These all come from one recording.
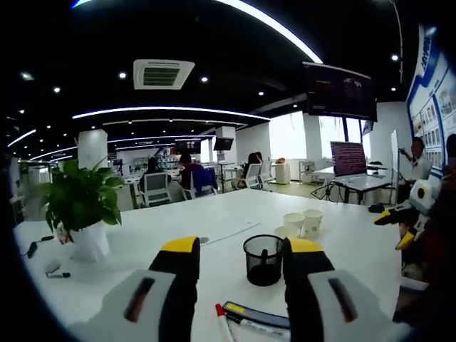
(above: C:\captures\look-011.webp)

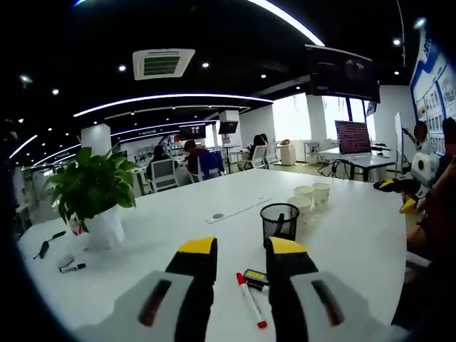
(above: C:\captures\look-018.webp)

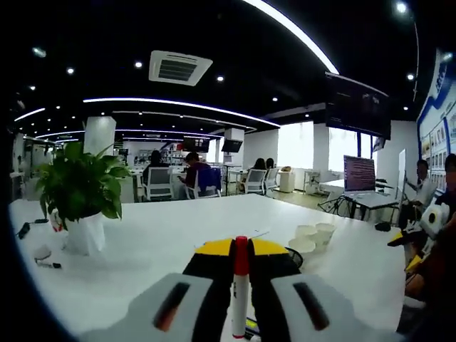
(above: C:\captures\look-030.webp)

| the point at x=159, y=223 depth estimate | 56.2 cm |
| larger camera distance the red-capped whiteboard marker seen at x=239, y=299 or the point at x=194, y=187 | the point at x=194, y=187 |
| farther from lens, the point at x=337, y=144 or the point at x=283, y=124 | the point at x=283, y=124 |
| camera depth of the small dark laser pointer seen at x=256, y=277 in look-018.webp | 23.1 cm |
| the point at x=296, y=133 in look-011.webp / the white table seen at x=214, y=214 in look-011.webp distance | 495.4 cm |
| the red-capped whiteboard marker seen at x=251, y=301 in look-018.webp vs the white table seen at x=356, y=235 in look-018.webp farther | the white table |
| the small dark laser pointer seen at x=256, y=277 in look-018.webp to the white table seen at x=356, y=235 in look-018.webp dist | 29.0 cm |
